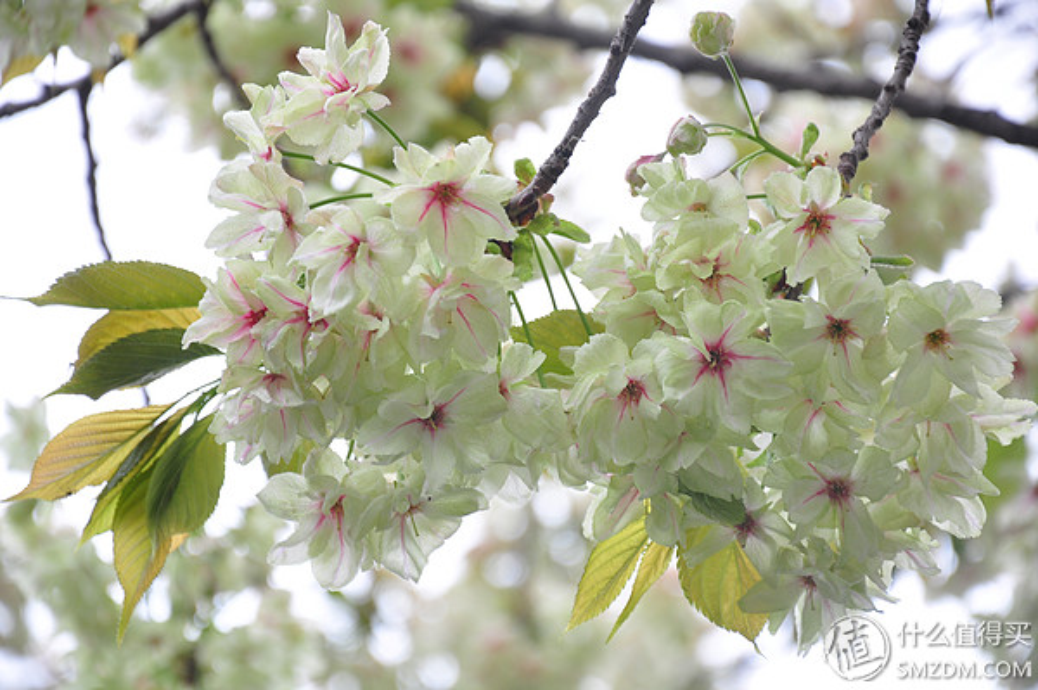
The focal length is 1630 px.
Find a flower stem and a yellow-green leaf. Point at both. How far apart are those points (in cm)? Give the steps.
Flower stem: at (343, 165), depth ≈ 46.2 cm
Yellow-green leaf: at (125, 287), depth ≈ 49.2 cm
Gap across the image ≈ 7.7 cm
Depth gap = 49.2 - 46.2 = 3.0 cm
Straight-line distance = √(gap across the image² + depth gap²) = √(7.7² + 3.0²) = 8.3 cm
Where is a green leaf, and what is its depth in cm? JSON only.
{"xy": [137, 549], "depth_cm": 50.7}
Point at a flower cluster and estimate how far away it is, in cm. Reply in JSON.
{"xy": [635, 396], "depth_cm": 42.8}
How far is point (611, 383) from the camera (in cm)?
42.5
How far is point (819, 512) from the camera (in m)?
0.448
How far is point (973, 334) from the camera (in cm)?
43.1
